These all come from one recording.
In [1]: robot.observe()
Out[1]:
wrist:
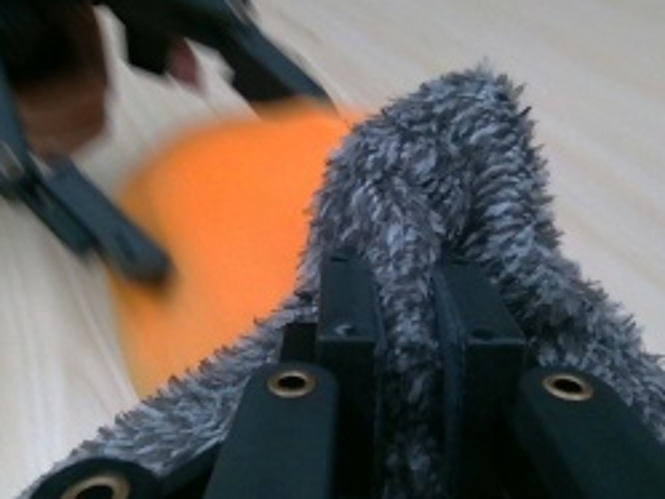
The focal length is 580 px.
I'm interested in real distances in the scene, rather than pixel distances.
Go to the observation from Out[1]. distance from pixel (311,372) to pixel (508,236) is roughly 4.3cm
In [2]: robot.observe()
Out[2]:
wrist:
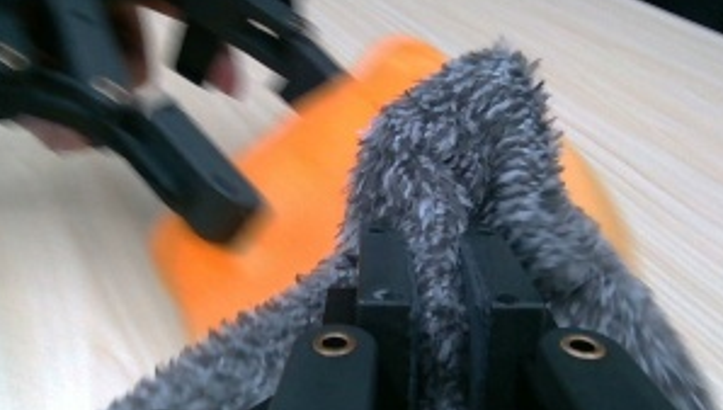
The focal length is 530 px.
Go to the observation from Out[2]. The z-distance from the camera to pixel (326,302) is 8.4cm.
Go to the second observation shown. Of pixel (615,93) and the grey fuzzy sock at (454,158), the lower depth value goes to the grey fuzzy sock at (454,158).
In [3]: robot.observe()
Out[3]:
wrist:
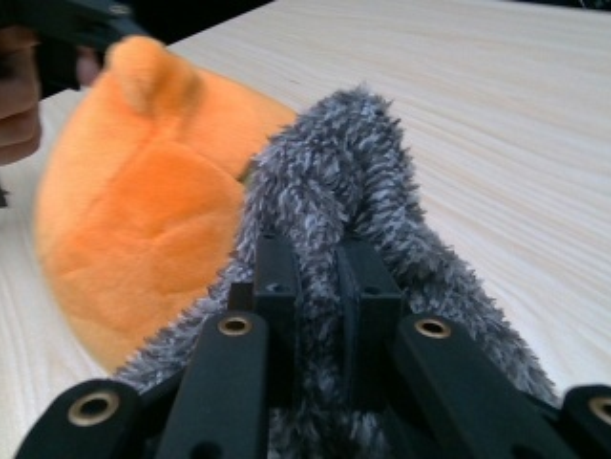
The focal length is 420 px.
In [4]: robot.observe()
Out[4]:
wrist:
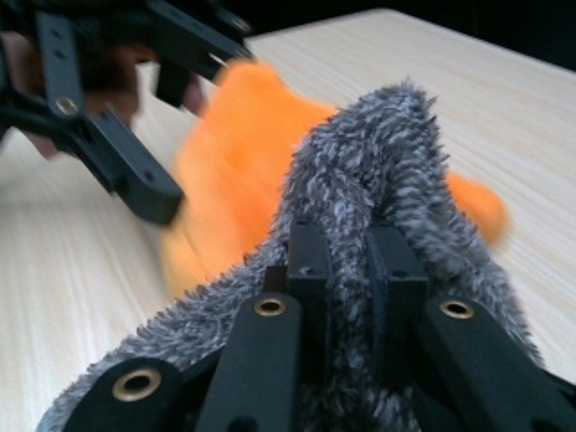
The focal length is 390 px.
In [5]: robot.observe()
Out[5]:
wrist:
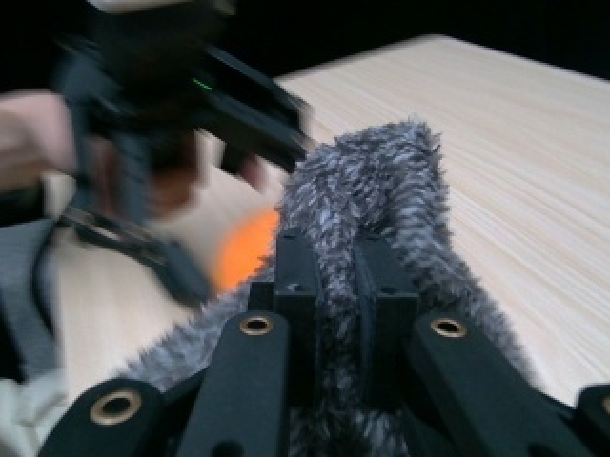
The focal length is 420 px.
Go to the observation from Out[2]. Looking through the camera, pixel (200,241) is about 15.0cm away.
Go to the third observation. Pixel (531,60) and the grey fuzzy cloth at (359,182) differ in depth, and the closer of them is the grey fuzzy cloth at (359,182).
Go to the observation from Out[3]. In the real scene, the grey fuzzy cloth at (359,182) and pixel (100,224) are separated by 8.8cm, point to point.
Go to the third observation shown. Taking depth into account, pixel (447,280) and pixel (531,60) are 35.1cm apart.
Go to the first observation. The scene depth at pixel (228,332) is 12.3cm.
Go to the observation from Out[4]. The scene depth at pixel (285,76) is 46.0cm.
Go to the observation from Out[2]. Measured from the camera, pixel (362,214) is 9.8cm away.
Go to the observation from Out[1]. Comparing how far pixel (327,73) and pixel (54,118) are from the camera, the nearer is pixel (54,118).
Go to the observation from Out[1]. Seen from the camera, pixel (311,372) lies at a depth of 6.9cm.
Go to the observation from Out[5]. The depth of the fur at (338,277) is 8.9cm.
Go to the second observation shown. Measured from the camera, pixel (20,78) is 13.3cm away.
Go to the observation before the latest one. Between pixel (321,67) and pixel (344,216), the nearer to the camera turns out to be pixel (344,216).
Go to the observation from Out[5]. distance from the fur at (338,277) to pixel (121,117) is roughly 12.6cm
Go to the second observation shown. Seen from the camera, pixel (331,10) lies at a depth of 47.8cm.
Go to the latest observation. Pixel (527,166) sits 37.2cm from the camera.
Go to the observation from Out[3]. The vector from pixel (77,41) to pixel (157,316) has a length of 12.0cm.
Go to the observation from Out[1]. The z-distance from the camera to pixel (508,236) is 9.4cm.
